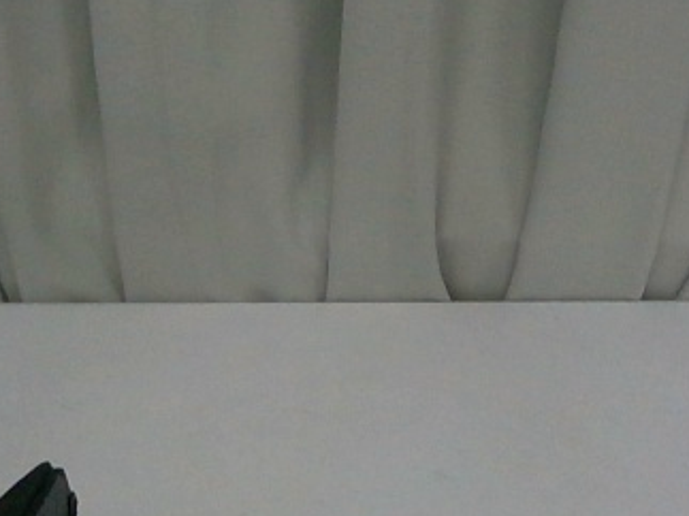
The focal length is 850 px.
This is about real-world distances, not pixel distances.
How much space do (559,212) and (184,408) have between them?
0.266 meters

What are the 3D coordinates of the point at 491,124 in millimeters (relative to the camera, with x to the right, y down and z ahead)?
(89, -81, 524)

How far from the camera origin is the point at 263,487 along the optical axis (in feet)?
1.472

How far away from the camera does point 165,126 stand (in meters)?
0.507

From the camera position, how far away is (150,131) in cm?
50.7

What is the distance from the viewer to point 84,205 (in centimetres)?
55.4

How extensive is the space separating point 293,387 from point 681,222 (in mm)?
278

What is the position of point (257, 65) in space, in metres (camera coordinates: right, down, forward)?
(-0.051, -0.111, 0.489)

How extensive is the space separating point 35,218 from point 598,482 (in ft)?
1.258

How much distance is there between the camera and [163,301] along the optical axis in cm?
60.1

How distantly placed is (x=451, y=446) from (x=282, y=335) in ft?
0.482

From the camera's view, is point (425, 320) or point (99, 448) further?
point (425, 320)

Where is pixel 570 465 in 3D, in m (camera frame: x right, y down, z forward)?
(0.124, 0.115, 0.470)

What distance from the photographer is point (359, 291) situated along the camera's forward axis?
0.597m

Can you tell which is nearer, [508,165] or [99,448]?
[99,448]

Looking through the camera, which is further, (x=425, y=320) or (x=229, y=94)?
(x=425, y=320)

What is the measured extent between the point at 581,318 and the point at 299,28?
0.928ft

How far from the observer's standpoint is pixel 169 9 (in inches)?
18.21

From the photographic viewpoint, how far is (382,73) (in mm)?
483

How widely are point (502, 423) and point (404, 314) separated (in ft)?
0.410

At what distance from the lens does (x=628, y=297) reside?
60.8 centimetres
